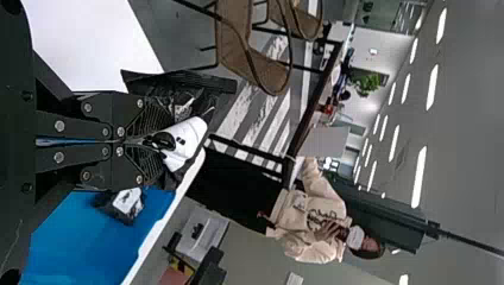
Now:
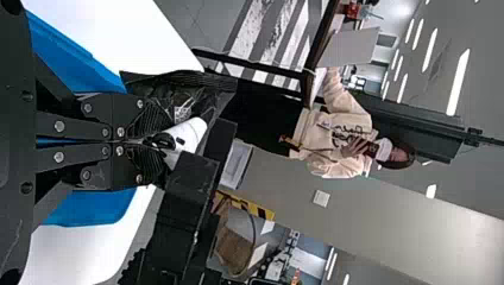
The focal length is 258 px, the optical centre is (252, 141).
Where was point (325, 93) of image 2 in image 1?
[303, 176]
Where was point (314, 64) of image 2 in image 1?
[295, 152]
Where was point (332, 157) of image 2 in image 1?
[305, 239]
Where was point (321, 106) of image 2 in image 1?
[299, 188]
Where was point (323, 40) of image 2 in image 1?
[303, 133]
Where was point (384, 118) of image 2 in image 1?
[356, 204]
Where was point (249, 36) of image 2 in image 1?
[237, 116]
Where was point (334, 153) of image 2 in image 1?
[308, 235]
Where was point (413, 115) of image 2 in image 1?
[380, 204]
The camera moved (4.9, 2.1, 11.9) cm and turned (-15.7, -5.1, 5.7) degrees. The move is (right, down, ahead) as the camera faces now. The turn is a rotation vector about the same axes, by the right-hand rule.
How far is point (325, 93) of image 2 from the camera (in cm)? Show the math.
In image 1: (303, 176)
Lens distortion: small
Without the rotation = (303, 176) rotated by (15.7, 5.1, -5.7) degrees = (327, 98)
Shift in y = 98 − 93 = 5 px, too small to triangulate
Estimated depth ≈ 160.1 cm
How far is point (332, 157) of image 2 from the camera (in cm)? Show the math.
In image 1: (305, 239)
Lens distortion: small
Without the rotation = (305, 239) rotated by (15.7, 5.1, -5.7) degrees = (331, 159)
Shift in y = 159 − 157 = 2 px, too small to triangulate
Estimated depth ≈ 154.8 cm
